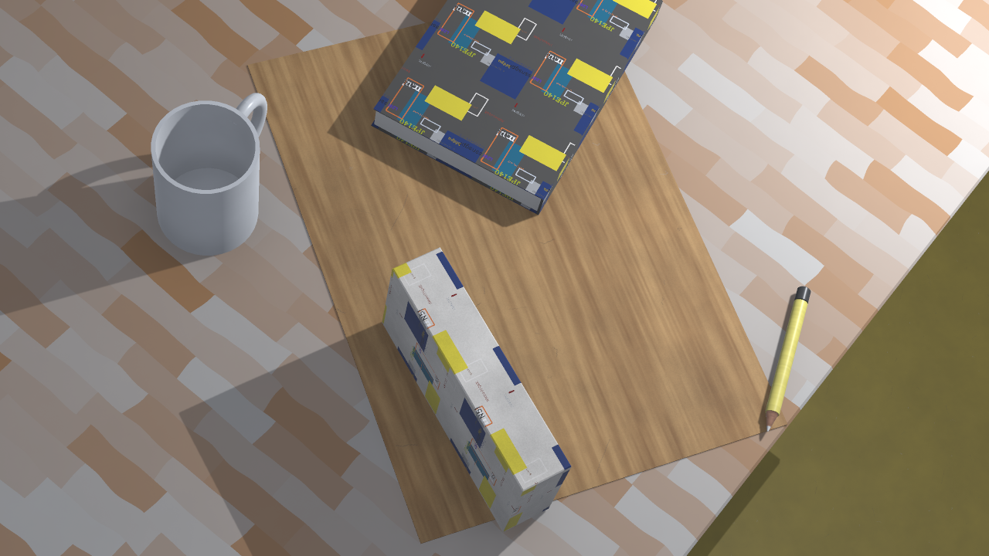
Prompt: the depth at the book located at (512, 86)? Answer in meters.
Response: 1.27 metres.

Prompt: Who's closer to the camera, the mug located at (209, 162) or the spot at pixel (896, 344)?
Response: The mug located at (209, 162).

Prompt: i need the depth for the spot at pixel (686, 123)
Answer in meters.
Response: 1.31 metres.

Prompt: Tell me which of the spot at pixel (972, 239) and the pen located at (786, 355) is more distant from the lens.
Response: The spot at pixel (972, 239).

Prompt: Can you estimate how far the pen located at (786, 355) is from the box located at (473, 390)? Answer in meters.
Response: 0.26 metres.

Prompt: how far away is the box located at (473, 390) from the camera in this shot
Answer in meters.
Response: 1.08 metres.

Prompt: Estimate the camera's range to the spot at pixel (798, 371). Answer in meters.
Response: 1.23 metres.

